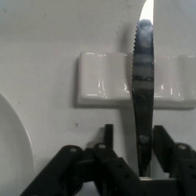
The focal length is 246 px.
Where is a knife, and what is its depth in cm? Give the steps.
Location: (143, 97)
Opposite edges: (132, 97), (153, 97)
Apparent size = 153 - 132 = 21 px
Real size ≈ 1.6 cm
Distance from the camera = focal length * real size / apparent size = 246 * 1.6 / 21 = 18.7 cm
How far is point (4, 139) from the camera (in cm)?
19.6
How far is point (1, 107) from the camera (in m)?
0.191
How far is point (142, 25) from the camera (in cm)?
20.3
